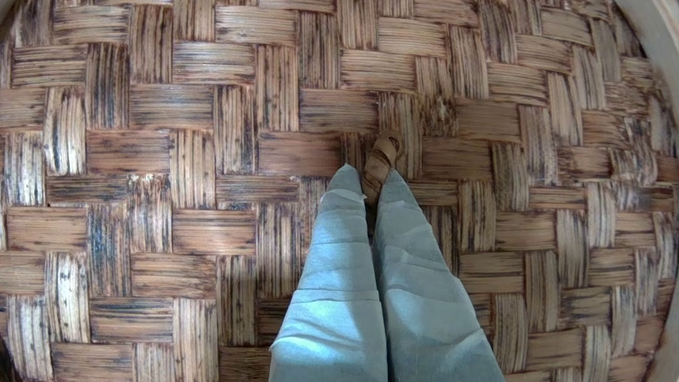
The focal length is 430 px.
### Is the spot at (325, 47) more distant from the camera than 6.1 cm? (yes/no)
yes

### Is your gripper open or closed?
It is mostly closed, with the fingertips close together.

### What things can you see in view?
Woven bamboo lid, small loop handle, my gripper fingers

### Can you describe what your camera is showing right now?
My two pale grey-blue gripper fingers are at a small brown loop handle in the middle of a round, woven bamboo surface that looks like a steamer lid.

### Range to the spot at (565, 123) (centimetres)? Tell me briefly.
It's roughly 15.8 cm from the lens.

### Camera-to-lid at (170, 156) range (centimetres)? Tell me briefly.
Roughly 13.4 cm.

